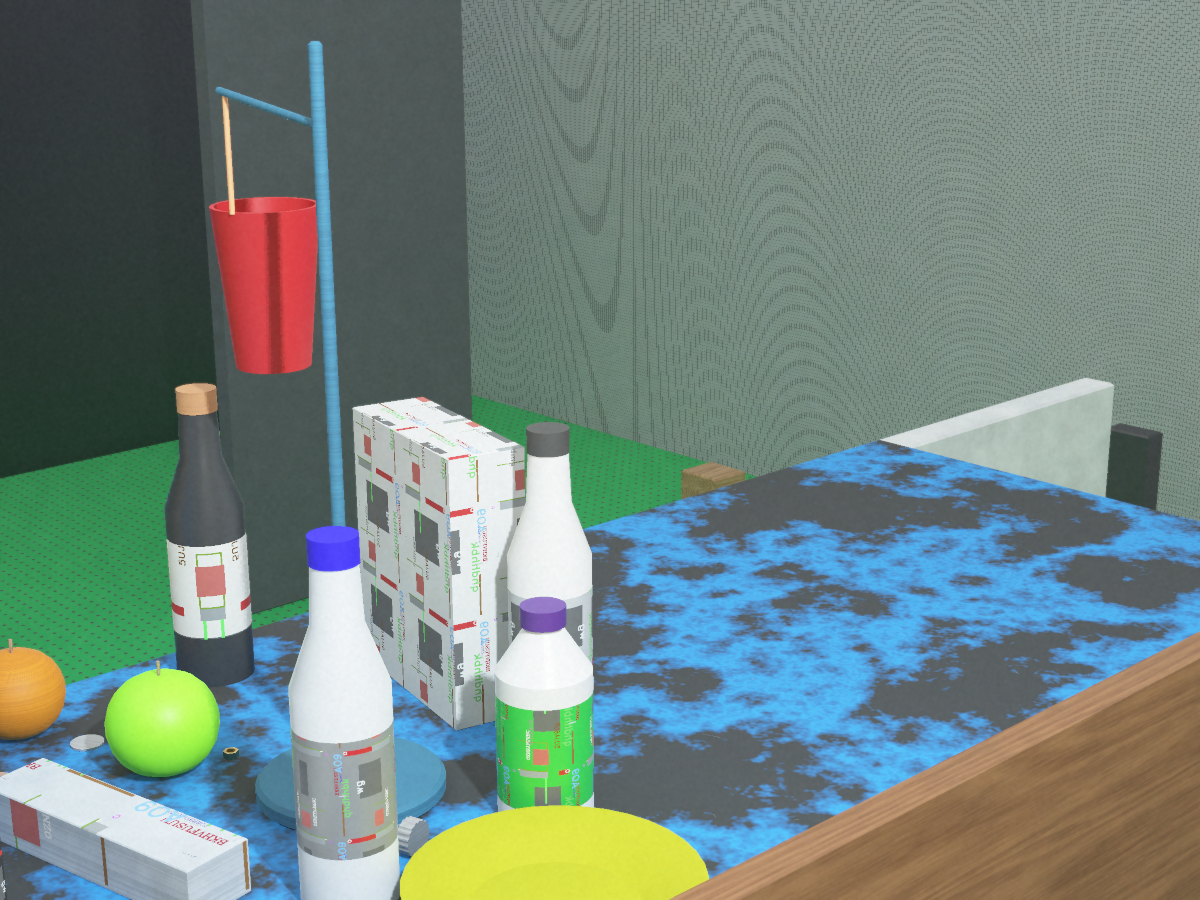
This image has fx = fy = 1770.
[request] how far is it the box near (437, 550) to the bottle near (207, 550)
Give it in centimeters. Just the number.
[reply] 19
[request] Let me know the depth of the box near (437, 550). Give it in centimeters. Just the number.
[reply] 128
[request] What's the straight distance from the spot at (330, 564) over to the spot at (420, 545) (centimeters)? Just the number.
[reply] 30
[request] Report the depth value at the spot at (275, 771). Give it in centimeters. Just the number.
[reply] 120
